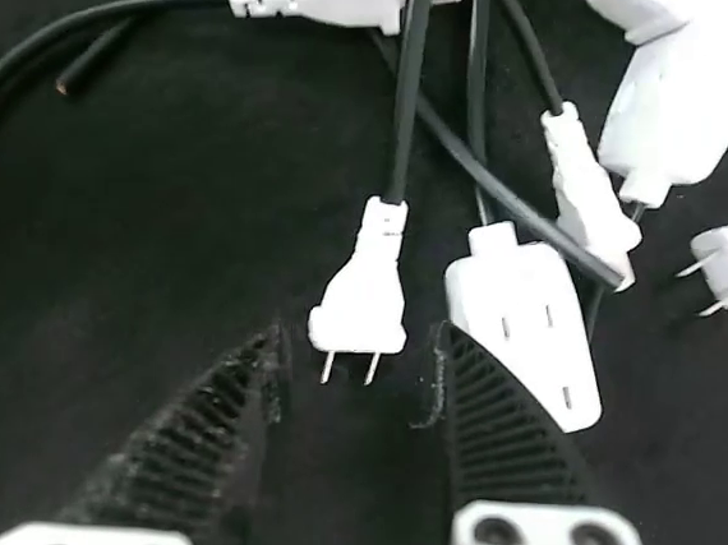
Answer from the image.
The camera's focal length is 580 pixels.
Is the white two-prong plug at (360, 308) farther from the camera than point (310, 432)? Answer in JSON.
=> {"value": false}
What's the camera depth reading for point (379, 213), in centimeters? Answer in JSON.
=> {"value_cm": 13.3}
In terms of distance from the camera, does point (406, 23) exceed point (419, 172)? Answer in JSON.
=> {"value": false}
i need the depth for the white outlet socket at (526, 322)
In centimeters, please. Answer in JSON.
=> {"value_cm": 14.7}
What's the depth to point (475, 268), in centimeters? Answer in JSON.
=> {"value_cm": 15.1}
How far off is point (21, 60) from whoever took this picture, in centimeters? Answer in JSON.
=> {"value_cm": 13.4}
Need depth of point (568, 383) from the camera. In centimeters, please. Answer in JSON.
=> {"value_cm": 14.9}
